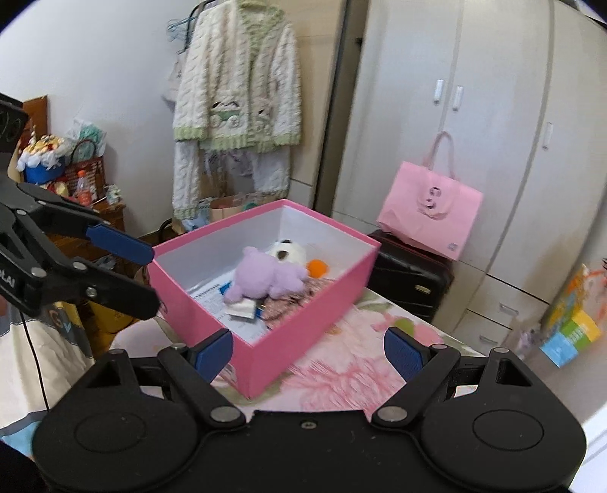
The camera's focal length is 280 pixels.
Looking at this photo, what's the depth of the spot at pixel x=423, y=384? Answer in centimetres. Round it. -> Somewhere near 7 centimetres.
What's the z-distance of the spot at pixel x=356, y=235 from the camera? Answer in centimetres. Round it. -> It's about 45 centimetres away.
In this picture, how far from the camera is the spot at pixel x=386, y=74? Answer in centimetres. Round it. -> Depth: 82 centimetres.
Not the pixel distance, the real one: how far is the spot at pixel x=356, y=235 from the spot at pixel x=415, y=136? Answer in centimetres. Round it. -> ~67 centimetres
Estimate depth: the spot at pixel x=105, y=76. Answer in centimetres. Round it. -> The spot at pixel x=105, y=76 sits about 84 centimetres away.
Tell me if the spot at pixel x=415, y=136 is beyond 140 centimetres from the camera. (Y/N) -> N
